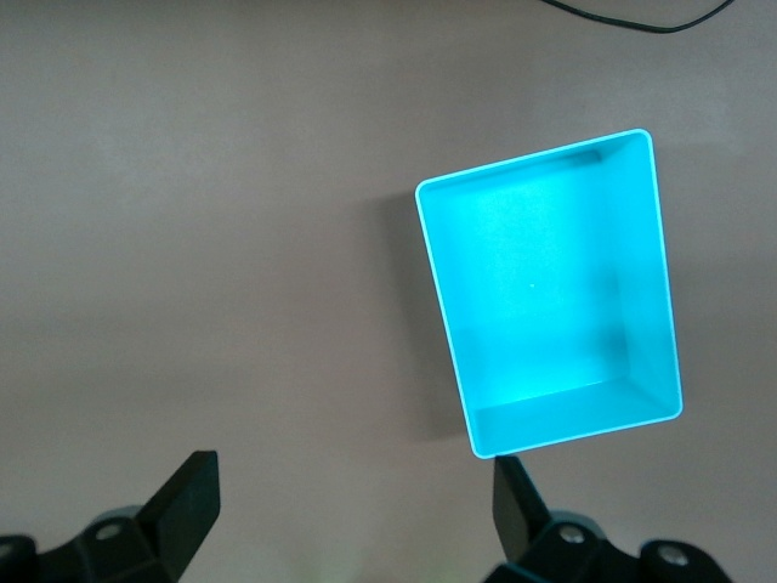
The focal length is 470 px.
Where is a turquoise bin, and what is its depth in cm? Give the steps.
Pixel: (546, 239)
Endpoints: (445, 320), (667, 271)
Span in the image = sqrt((667 - 445)^2 + (320 - 271)^2) = 227 px
True span: about 25.4 cm
Distance = focal length * true span / span in the image = 470 * 25.4 / 227 = 52.6 cm
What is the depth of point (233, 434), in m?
0.64
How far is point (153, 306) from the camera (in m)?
0.61
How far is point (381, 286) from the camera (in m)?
0.60
